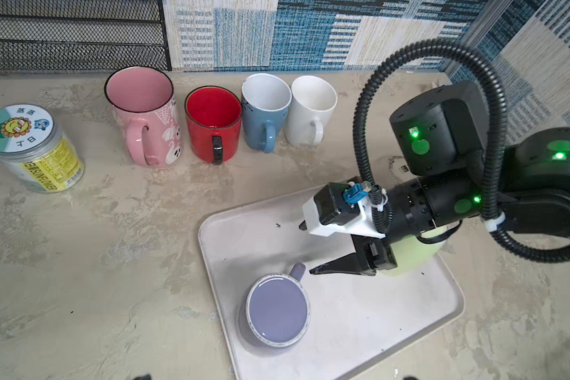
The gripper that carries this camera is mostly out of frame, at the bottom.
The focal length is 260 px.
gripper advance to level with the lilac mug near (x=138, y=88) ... 36.7 cm
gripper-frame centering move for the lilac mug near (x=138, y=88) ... left 19.7 cm / up 7.0 cm
